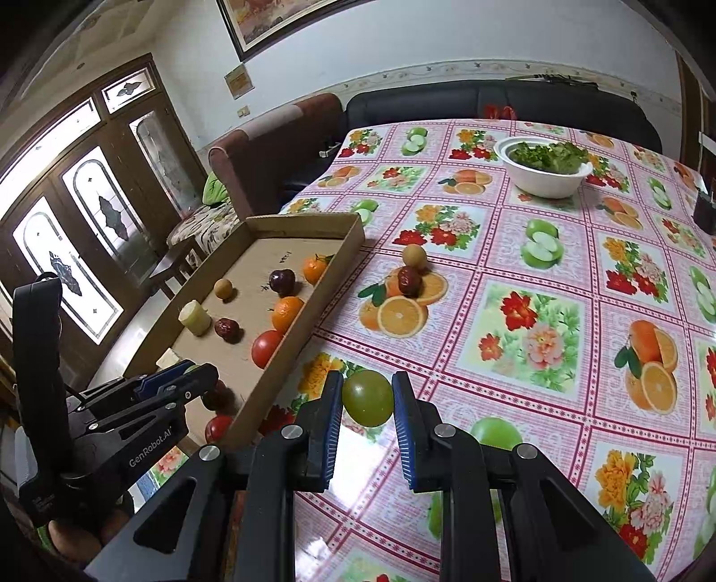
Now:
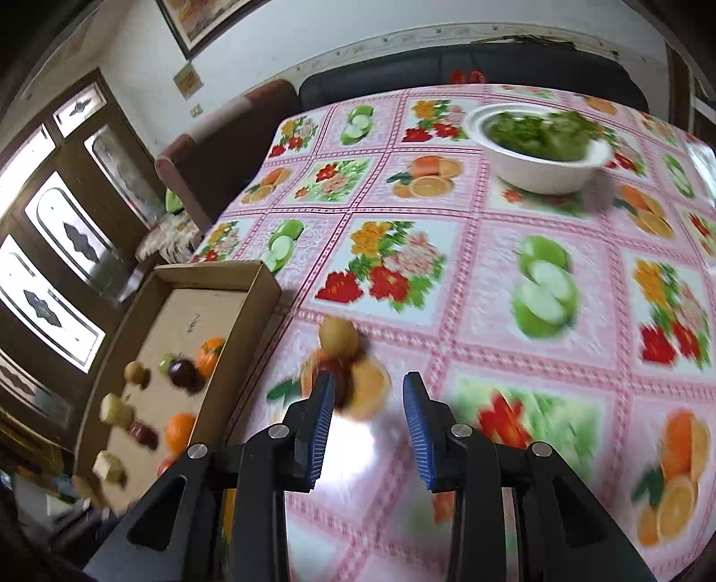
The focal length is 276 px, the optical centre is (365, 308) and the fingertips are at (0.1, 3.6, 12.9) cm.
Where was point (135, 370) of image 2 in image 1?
[224, 285]
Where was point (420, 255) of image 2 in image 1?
[463, 224]
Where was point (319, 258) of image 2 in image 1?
[392, 222]
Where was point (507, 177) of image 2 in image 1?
[520, 185]
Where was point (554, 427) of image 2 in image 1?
[550, 311]
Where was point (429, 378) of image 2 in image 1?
[472, 282]
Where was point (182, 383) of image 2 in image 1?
[281, 288]
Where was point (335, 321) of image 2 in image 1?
[414, 247]
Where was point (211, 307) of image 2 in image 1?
[301, 248]
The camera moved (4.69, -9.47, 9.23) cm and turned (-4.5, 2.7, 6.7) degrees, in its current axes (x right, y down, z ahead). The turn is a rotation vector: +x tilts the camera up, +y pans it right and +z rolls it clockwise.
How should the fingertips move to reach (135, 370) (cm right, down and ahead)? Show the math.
Match in image 1: (224, 285)
Lens distortion: too large to triangulate
Depth: about 20.6 cm
Right of the camera: about -23.8 cm
Down from the camera: about 6.5 cm
Offset = (right, down, depth) - fingertips = (-23.8, 6.5, 20.6) - (0.1, 3.6, 12.9) = (-23.9, 2.9, 7.7) cm
Would the fingertips close on that exact spot? no
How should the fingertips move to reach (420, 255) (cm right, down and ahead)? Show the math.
Match in image 1: (463, 224)
Lens distortion: too large to triangulate
Depth: about 20.7 cm
Right of the camera = (x - centre x) * depth / focal length = (420 - 365) * 20.7 / 276 = 4.1 cm
Down from the camera = (y - centre y) * depth / focal length = (255 - 308) * 20.7 / 276 = -4.0 cm
Offset = (right, down, depth) - fingertips = (4.1, -4.0, 20.7) - (0.1, 3.6, 12.9) = (4.0, -7.6, 7.8) cm
Would the fingertips close on that exact spot? no
